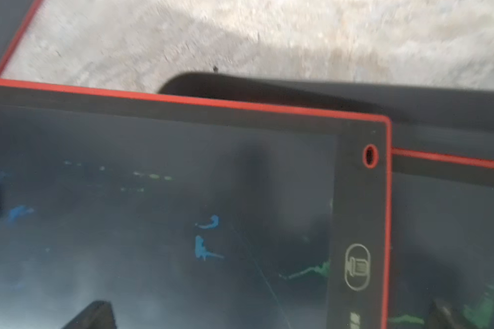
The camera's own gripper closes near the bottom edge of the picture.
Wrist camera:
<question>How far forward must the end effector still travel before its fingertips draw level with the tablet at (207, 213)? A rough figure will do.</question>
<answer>Around 6 cm.</answer>
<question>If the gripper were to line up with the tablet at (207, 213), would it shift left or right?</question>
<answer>Left.</answer>
